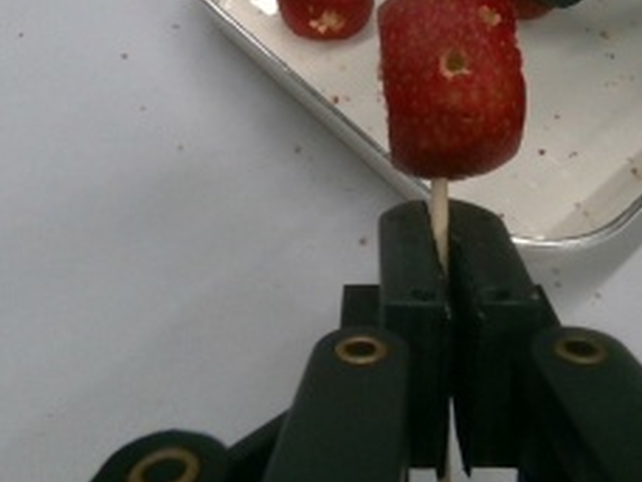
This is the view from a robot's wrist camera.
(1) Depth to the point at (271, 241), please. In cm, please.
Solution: 14.8 cm
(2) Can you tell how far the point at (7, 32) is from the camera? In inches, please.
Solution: 7.3 in
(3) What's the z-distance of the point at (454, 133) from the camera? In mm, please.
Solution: 73 mm
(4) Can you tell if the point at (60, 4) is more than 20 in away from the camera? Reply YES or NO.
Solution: NO
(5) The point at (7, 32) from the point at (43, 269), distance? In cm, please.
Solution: 8.5 cm
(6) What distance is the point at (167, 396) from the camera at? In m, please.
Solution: 0.128 m
